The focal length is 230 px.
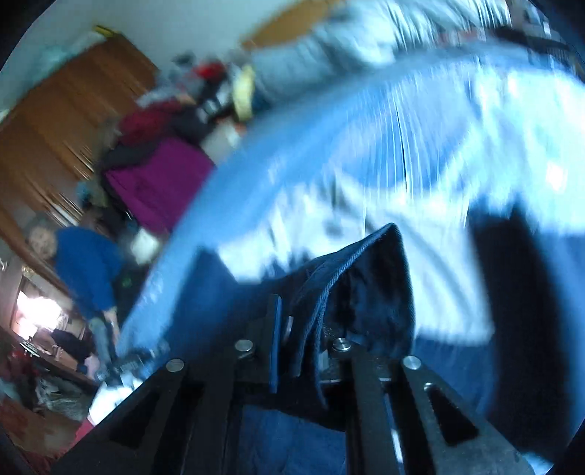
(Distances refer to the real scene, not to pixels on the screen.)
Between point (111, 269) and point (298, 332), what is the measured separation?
119.4cm

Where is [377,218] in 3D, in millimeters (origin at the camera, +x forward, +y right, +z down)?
(256, 100, -23)

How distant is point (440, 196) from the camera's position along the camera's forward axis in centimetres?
22.3

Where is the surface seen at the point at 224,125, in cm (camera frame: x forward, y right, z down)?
(121.7, -41.1, -68.0)

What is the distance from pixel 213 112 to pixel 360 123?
3.757 ft

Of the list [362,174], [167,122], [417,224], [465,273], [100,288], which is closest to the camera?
[465,273]

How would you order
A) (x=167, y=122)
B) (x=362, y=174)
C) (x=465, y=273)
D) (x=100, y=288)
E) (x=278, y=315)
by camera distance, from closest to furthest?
(x=278, y=315) < (x=465, y=273) < (x=362, y=174) < (x=100, y=288) < (x=167, y=122)

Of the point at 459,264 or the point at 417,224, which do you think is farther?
the point at 417,224

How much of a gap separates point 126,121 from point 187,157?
0.473 meters

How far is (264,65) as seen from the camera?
0.908m

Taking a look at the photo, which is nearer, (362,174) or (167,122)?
(362,174)

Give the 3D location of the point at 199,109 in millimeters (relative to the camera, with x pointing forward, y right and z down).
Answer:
(1207, -598, -832)

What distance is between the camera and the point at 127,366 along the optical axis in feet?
0.762

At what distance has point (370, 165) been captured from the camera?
0.326 meters

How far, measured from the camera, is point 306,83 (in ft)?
2.775

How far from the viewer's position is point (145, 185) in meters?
0.985

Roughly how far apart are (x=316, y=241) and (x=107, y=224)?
1.183 m

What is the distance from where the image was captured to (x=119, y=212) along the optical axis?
934 mm

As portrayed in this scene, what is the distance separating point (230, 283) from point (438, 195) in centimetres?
30.2

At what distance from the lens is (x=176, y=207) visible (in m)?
1.096

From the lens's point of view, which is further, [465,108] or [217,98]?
[217,98]

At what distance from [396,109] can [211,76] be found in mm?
1433

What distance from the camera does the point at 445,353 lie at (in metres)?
0.131
